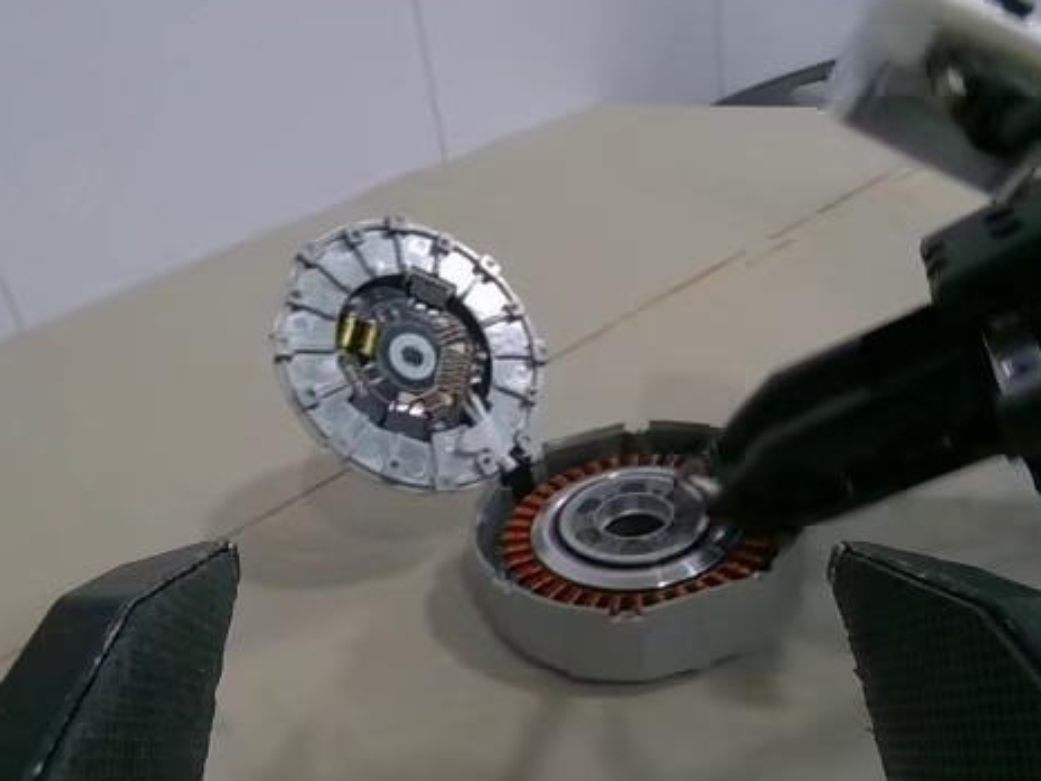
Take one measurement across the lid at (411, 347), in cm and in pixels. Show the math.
Real span: about 7.2 cm
Opposite edges: (373, 474), (446, 235)
Span in the image = sqrt((446 - 373)^2 + (474 - 235)^2) = 250 px
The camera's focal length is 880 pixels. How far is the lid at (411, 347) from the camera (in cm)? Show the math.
Depth = focal length * real span / span in the image = 880 * 7.2 / 250 = 25.3 cm
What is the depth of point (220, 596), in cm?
9.7
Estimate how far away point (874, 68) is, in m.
0.162
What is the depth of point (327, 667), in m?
0.259
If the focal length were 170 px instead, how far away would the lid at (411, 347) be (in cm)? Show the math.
Depth = focal length * real span / span in the image = 170 * 7.2 / 250 = 4.9 cm
